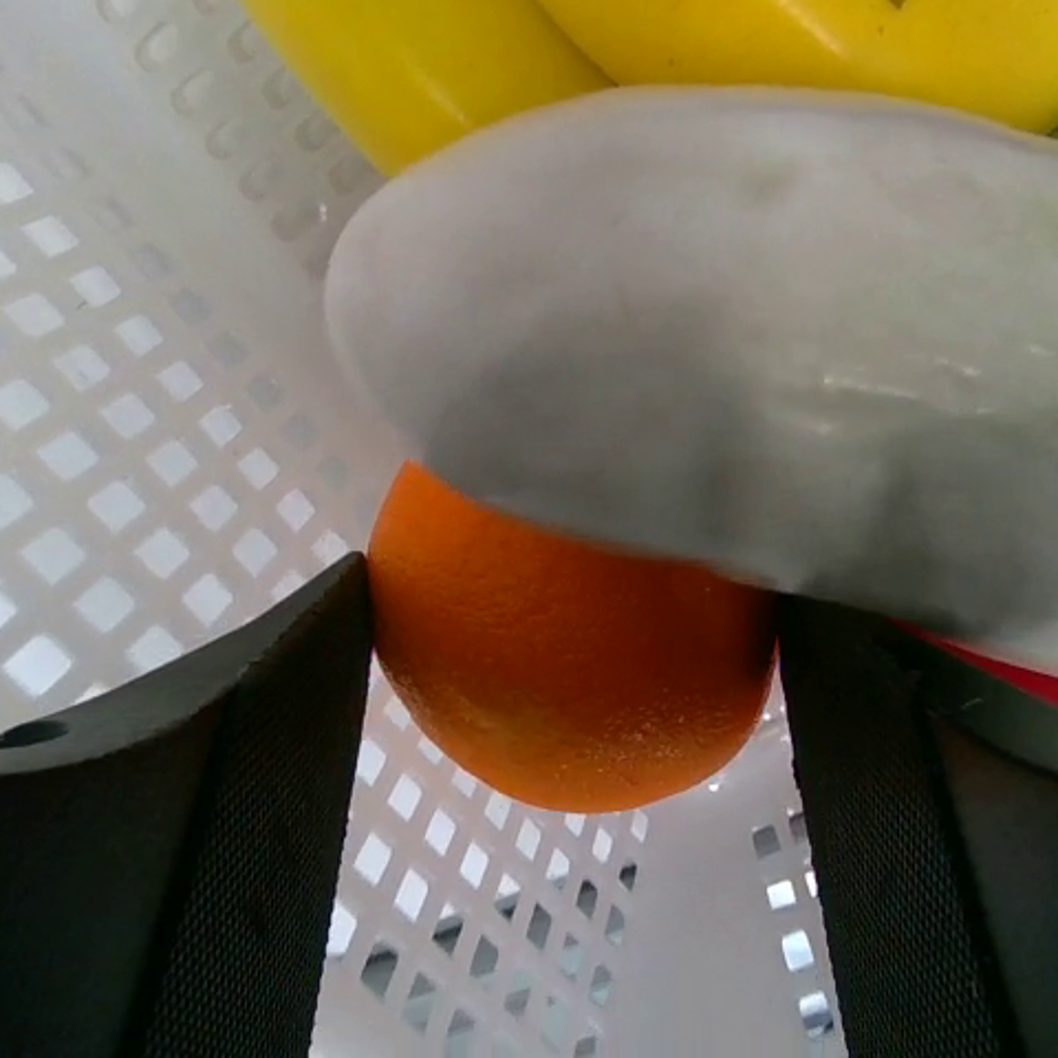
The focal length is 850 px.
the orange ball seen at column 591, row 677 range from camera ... 0.13 metres
